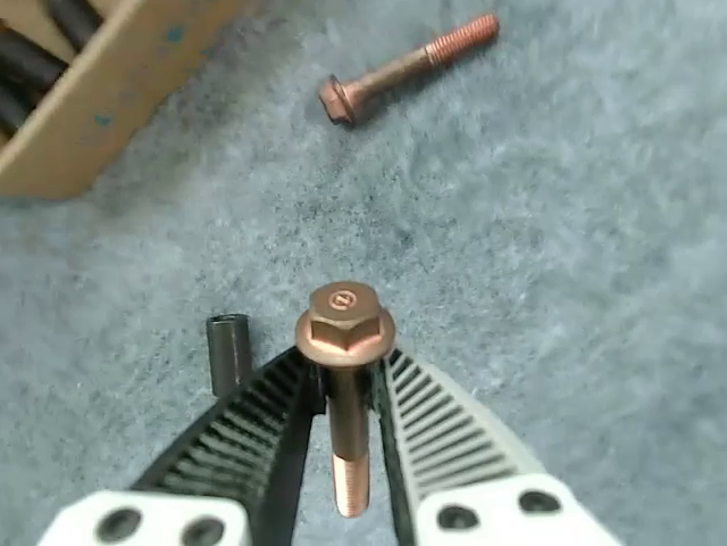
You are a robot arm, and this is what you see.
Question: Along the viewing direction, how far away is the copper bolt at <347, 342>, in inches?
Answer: The camera is 4.4 inches from the copper bolt at <347, 342>.

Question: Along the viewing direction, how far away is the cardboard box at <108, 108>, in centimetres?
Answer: About 20.4 centimetres from the camera.

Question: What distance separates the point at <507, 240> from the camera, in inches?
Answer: 8.4 inches, roughly.

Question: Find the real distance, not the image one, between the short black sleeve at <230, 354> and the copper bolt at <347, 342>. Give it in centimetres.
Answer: 12.3 centimetres or so.

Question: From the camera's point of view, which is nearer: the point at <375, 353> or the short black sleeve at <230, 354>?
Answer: The point at <375, 353> is closer.

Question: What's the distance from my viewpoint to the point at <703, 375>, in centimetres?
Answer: I'd say 20.4 centimetres.

